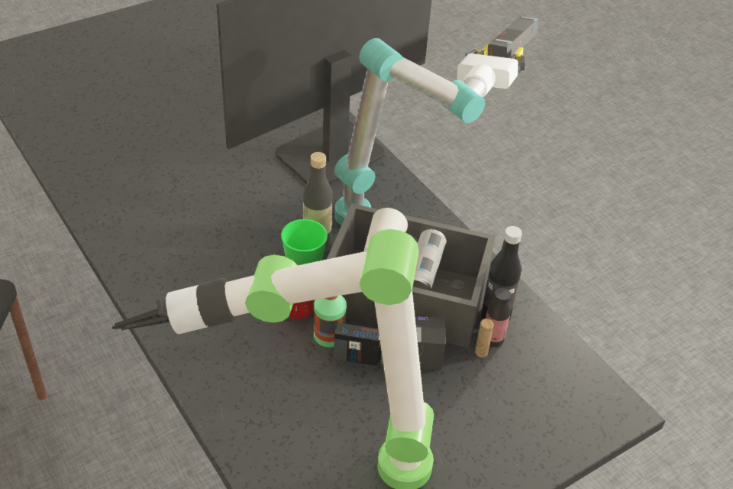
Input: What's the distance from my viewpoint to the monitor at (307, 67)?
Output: 2.04m
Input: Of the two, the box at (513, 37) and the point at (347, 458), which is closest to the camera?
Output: the point at (347, 458)
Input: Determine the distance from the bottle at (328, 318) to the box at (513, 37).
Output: 0.77m
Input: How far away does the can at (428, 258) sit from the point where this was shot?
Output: 1.86m
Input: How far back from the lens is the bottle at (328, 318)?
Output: 1.79m
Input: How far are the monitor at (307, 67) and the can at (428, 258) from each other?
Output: 0.50m
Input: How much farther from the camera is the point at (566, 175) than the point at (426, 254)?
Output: 1.71m
